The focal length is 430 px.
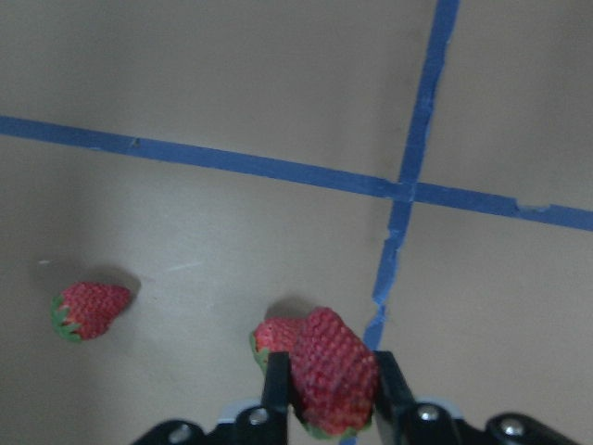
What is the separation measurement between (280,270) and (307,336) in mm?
92

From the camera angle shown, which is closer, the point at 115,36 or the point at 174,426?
the point at 174,426

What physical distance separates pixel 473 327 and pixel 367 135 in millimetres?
118

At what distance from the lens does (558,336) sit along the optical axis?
229 mm

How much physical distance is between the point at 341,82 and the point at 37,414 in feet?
0.90

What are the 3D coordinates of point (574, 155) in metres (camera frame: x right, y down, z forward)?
(0.131, -0.033, 0.203)

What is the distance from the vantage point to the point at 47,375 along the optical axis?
262mm

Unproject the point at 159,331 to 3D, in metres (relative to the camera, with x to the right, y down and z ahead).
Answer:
(-0.079, 0.062, 0.247)

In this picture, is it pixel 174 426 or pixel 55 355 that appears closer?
pixel 174 426

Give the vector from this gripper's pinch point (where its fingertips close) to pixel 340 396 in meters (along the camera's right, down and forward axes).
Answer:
(0.000, -0.008, -0.037)

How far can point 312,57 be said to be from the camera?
0.20 meters

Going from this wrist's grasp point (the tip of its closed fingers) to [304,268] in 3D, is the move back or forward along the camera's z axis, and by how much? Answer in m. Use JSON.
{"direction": "forward", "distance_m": 0.068}

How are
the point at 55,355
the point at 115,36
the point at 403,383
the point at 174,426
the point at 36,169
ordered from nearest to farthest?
the point at 174,426
the point at 403,383
the point at 115,36
the point at 36,169
the point at 55,355

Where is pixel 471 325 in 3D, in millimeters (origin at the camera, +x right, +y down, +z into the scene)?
(93, 55, 231)

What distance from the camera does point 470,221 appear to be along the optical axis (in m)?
0.21

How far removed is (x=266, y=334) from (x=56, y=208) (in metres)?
0.13

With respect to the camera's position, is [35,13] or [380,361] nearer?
[380,361]

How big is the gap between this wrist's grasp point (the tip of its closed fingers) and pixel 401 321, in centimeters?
8.5

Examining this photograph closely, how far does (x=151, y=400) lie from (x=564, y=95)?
276 millimetres

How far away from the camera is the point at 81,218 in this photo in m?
0.23

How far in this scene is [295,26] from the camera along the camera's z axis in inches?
7.75

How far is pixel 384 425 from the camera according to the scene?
0.446 feet

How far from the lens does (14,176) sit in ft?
0.75

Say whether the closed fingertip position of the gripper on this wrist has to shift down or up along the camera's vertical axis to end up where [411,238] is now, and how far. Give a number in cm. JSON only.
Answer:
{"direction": "up", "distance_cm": 5.0}

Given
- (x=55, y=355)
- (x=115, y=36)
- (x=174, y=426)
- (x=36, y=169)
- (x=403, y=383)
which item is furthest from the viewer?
(x=55, y=355)

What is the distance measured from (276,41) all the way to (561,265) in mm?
179

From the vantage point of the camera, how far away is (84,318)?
218 mm
